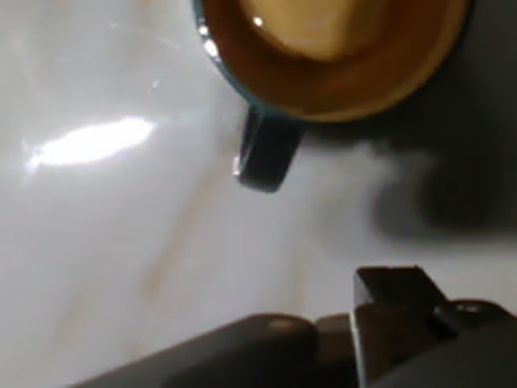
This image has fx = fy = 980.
From the image, the width of the handle at (269, 129) is estimated at 0.6 inches.
The camera depth at the handle at (269, 129) is 11.7 inches.
